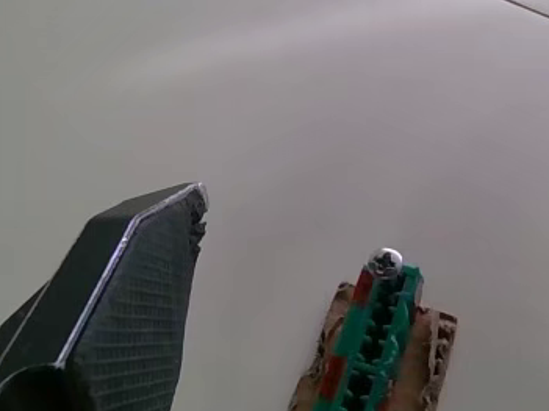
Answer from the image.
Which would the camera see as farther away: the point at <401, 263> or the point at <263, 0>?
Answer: The point at <263, 0>.
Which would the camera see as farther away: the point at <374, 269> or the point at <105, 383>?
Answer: The point at <374, 269>.
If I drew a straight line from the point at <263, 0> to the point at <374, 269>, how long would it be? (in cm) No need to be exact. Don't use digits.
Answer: Ten centimetres.
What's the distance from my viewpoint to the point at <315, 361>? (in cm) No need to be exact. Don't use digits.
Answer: Thirteen centimetres.
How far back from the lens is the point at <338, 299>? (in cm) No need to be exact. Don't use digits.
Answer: Fourteen centimetres.
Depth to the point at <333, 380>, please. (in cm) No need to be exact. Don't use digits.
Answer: Twelve centimetres.
